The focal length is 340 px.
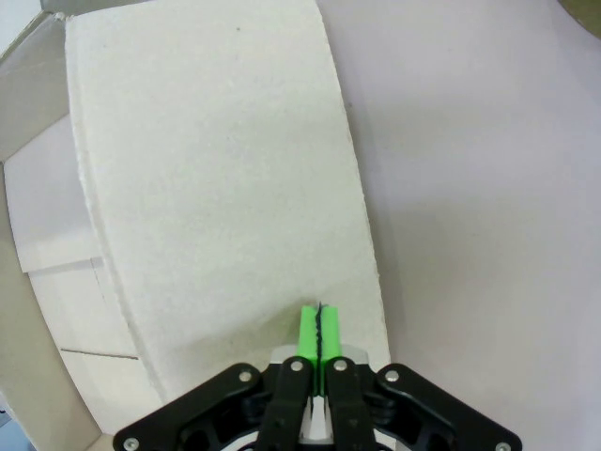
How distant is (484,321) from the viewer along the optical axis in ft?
0.623

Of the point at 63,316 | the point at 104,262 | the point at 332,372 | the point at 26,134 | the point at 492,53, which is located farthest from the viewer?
the point at 63,316

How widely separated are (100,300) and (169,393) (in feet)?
0.544

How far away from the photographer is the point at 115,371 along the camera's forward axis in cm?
27.1

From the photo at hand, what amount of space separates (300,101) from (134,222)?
0.092m

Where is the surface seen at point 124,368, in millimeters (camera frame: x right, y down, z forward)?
(-165, 126, 266)

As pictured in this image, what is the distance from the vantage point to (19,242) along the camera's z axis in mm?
263

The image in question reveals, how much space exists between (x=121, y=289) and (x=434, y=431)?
123mm

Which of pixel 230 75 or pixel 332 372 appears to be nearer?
pixel 332 372

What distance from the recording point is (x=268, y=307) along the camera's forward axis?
0.147 metres

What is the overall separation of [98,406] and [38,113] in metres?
0.310

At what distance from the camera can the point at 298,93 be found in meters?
0.150

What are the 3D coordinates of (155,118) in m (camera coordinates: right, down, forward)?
(-0.057, -0.046, 0.119)

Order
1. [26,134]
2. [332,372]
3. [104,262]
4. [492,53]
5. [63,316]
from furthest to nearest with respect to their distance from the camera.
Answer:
[63,316]
[26,134]
[492,53]
[104,262]
[332,372]

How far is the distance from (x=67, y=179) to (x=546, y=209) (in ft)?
1.163

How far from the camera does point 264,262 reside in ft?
0.474

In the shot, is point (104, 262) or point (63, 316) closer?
point (104, 262)

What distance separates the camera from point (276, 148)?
0.144 m

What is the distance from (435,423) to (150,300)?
11.4cm

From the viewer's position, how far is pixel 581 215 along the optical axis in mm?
159

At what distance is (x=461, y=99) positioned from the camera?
0.538 feet

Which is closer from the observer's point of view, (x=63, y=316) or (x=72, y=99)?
(x=72, y=99)

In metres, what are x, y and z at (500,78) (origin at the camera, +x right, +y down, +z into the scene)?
(0.116, -0.090, 0.155)
